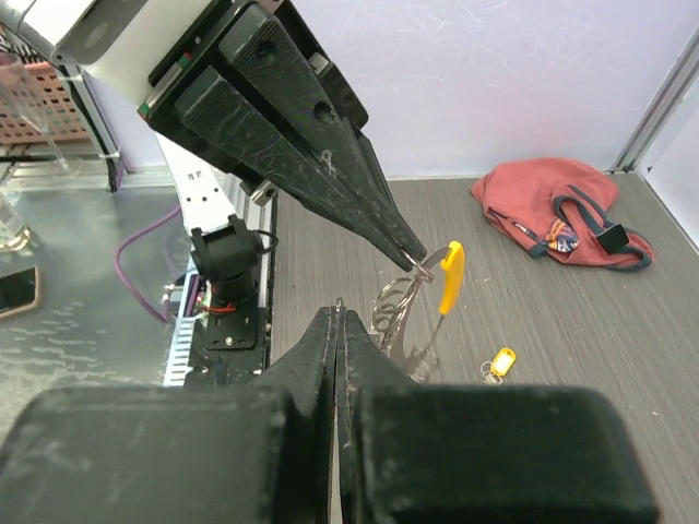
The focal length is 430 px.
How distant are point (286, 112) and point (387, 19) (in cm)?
58.7

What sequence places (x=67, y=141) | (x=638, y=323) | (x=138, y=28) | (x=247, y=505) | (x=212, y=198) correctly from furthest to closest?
1. (x=67, y=141)
2. (x=638, y=323)
3. (x=212, y=198)
4. (x=138, y=28)
5. (x=247, y=505)

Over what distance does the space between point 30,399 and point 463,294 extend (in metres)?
0.60

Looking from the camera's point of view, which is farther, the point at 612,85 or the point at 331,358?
the point at 612,85

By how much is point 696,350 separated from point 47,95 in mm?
1102

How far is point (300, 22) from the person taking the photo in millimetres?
180

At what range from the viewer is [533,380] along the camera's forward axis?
0.56 m

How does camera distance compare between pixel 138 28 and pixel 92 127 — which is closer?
pixel 138 28

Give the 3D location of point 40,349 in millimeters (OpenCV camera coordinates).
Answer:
(-416, 114, 583)

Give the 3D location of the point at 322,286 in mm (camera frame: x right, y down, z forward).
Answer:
(-32, 30, 657)

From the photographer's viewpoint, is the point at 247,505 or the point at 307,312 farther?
the point at 307,312

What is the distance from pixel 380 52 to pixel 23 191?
692 millimetres

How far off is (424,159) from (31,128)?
0.76 metres

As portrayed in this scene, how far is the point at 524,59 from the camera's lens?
2.321 feet

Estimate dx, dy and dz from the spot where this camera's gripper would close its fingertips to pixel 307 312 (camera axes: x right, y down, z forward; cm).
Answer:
(-5.1, 4.9, 47.9)

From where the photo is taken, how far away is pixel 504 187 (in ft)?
2.45

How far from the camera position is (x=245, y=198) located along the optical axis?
2.530 ft

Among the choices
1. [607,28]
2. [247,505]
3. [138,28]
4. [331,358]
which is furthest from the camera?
[607,28]

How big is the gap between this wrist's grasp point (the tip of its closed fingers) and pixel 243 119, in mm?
83

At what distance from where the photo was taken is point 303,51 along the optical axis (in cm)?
19.2

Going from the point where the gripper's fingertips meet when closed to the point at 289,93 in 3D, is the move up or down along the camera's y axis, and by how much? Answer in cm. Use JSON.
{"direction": "up", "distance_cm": 8.4}

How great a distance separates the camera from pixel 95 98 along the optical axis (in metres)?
0.71

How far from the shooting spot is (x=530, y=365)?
576mm

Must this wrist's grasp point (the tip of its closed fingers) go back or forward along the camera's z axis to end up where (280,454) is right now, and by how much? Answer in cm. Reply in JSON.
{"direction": "back", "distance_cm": 10.8}

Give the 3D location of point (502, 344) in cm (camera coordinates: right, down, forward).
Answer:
(22.2, 10.8, 59.7)

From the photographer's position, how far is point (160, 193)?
0.78m

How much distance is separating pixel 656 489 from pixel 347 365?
22.57 inches
